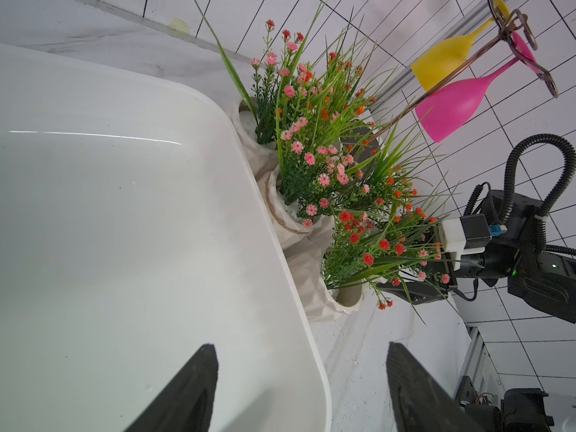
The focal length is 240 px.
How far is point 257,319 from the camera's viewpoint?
0.272m

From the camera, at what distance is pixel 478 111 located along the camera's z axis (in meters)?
0.620

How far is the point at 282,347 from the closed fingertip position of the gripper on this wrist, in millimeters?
180

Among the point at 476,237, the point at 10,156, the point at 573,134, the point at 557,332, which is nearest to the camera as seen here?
the point at 10,156

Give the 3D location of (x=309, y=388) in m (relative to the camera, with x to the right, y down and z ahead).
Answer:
(0.021, 0.156, 0.233)

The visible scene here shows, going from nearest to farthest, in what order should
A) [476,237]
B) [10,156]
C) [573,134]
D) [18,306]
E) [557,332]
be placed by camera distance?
[18,306] < [10,156] < [476,237] < [573,134] < [557,332]

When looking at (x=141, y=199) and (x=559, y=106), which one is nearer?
(x=141, y=199)

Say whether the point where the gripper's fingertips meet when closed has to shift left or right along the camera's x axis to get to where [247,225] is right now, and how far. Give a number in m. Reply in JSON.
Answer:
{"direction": "left", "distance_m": 0.047}

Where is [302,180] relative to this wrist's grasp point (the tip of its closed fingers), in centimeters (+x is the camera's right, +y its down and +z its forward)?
(1.1, -8.3, 14.6)

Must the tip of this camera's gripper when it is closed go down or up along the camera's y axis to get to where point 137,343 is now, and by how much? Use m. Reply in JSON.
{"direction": "down", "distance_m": 0.049}

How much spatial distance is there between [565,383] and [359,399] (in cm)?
63.2

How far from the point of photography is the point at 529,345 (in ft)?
1.966

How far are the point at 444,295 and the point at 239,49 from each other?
51.8cm

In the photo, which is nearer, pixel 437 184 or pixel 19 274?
pixel 19 274

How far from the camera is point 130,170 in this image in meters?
0.248

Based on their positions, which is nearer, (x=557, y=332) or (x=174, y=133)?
(x=174, y=133)

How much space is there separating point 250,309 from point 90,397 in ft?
0.459

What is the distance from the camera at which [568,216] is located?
1.738 feet

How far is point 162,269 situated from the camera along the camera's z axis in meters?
0.237

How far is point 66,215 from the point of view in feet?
0.676

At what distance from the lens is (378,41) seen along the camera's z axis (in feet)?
1.876

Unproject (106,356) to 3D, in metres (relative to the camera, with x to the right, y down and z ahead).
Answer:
(-0.141, 0.102, 0.192)

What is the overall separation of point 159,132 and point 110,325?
182 millimetres

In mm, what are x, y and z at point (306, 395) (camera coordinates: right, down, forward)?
(18, 164, 235)

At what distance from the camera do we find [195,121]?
269 millimetres

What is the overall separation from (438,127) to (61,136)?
1.780 feet

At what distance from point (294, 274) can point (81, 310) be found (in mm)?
192
